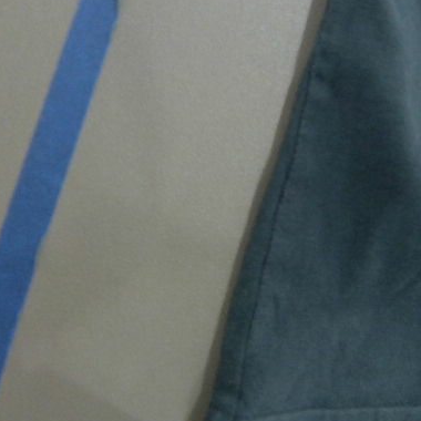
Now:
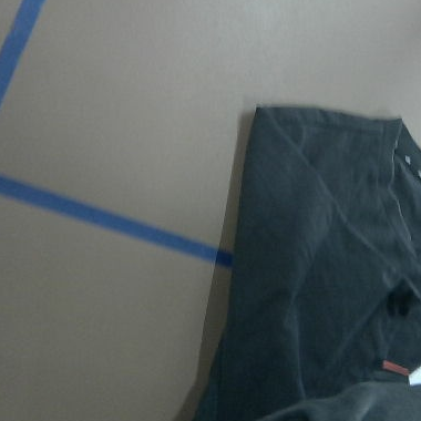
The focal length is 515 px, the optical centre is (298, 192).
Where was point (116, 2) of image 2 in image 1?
out of view
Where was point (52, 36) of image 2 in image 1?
out of view
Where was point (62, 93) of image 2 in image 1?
out of view
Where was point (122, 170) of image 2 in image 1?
out of view
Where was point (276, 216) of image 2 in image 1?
out of view
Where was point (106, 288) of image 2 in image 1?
out of view
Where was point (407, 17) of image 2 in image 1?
out of view
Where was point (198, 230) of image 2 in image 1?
out of view
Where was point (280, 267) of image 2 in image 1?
out of view
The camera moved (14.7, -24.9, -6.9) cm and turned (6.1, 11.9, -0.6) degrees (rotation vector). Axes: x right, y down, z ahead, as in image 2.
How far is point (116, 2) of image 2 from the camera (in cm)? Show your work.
Same point in image 1: out of view, so can't triangulate
Estimated depth: about 31.6 cm
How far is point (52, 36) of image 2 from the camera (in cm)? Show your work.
Same point in image 1: out of view, so can't triangulate
Estimated depth: about 29.1 cm
